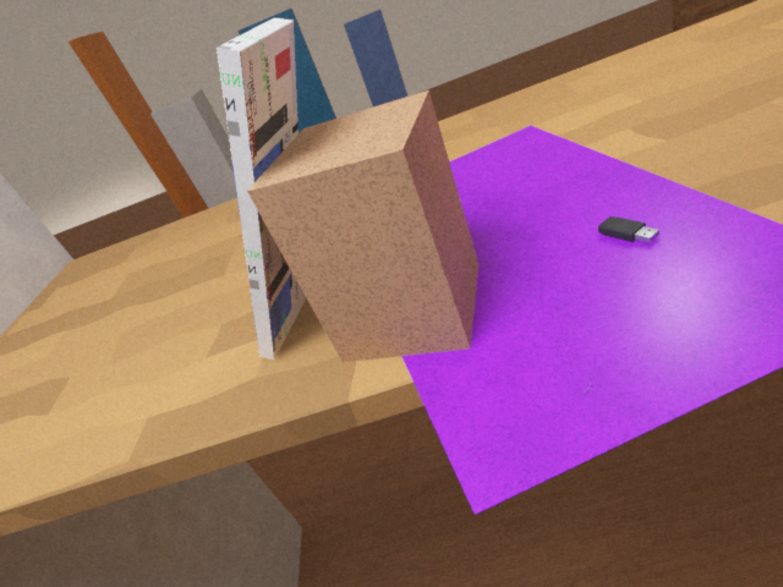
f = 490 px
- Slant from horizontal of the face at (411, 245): 90 degrees
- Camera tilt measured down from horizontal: 33 degrees
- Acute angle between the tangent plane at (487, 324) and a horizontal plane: 0 degrees
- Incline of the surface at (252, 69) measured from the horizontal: 66 degrees
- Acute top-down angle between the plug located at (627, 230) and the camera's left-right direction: 55 degrees
